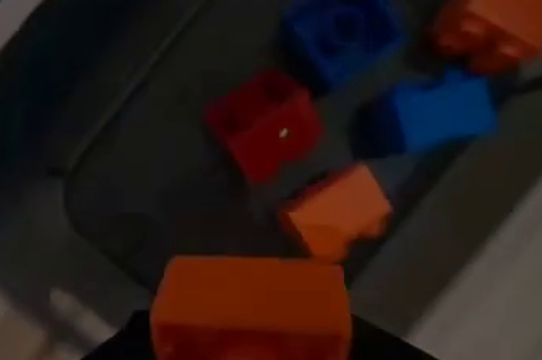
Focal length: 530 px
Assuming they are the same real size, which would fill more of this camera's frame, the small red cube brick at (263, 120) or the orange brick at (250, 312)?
The orange brick

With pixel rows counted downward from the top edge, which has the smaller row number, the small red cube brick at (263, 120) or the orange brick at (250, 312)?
The small red cube brick

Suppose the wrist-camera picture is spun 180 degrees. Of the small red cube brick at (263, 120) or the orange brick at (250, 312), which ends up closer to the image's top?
The orange brick

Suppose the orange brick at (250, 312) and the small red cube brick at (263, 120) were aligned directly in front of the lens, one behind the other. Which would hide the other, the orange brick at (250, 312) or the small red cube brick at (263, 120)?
The orange brick

